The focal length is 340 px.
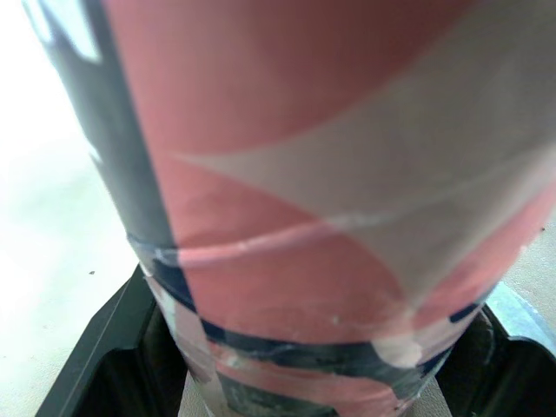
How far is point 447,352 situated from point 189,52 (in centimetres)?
7.0

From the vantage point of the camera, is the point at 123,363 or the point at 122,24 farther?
the point at 123,363

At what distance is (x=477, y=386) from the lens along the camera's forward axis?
65 millimetres

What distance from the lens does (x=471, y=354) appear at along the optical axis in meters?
0.066

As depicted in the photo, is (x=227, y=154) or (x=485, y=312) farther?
(x=485, y=312)

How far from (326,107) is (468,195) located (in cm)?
2.5

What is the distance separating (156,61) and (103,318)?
4.9cm

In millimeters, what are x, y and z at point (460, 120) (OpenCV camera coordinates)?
(23, -11, 42)

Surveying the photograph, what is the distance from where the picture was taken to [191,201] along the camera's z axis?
0.155 feet

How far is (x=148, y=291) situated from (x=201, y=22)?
0.173ft

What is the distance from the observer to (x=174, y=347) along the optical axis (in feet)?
0.233

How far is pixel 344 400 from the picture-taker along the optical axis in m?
0.059

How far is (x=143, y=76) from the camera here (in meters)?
0.040

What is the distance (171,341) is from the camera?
7.0cm

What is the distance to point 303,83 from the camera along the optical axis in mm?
38

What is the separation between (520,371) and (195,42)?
0.244 ft

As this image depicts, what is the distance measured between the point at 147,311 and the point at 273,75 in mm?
51

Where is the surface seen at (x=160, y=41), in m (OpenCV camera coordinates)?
(-0.013, -0.018, 0.037)

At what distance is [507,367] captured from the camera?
0.202 feet

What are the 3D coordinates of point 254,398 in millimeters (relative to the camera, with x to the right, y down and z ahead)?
(-4, 34, 60)

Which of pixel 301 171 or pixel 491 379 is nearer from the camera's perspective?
pixel 301 171
